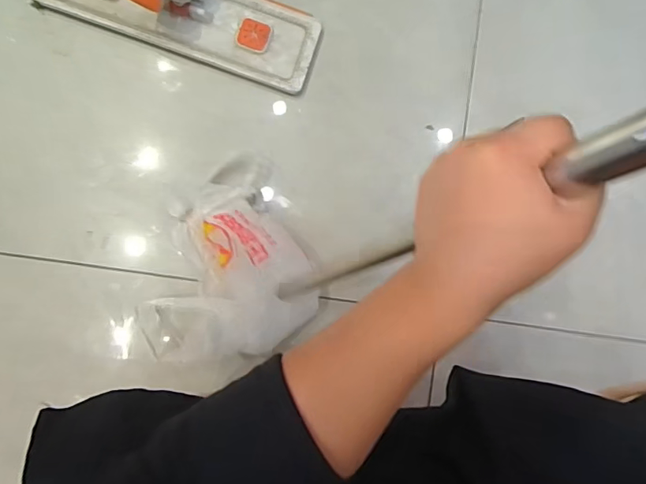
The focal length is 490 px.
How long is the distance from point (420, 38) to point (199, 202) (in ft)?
1.301

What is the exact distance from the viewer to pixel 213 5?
26.63 inches

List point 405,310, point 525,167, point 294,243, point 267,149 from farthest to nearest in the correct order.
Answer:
point 267,149, point 294,243, point 405,310, point 525,167

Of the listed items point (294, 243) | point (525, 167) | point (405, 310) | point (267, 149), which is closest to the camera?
point (525, 167)

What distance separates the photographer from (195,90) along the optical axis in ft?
2.245

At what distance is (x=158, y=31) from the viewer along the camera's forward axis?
2.207ft

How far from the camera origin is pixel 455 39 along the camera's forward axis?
28.27 inches

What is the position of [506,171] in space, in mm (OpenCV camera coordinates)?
(81, -31, 213)

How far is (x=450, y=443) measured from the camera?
40.1 centimetres

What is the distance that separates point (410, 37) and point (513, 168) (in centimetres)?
57.1

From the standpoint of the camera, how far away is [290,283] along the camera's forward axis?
2.024ft

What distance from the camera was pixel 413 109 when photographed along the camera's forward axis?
712 millimetres

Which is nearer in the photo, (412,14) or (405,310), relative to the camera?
(405,310)

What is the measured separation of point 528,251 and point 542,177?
0.033m

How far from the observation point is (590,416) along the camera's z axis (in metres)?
0.396

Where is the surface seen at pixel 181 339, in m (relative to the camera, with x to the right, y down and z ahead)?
(-0.185, 0.127, 0.646)

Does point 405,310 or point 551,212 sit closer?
point 551,212

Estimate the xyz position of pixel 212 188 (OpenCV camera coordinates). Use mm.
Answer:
(-149, -73, 665)

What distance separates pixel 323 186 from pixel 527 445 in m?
0.436

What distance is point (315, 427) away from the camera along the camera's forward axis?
23.3 cm

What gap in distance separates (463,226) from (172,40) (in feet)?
1.912

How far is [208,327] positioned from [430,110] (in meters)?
0.434

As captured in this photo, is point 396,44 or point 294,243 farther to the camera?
point 396,44
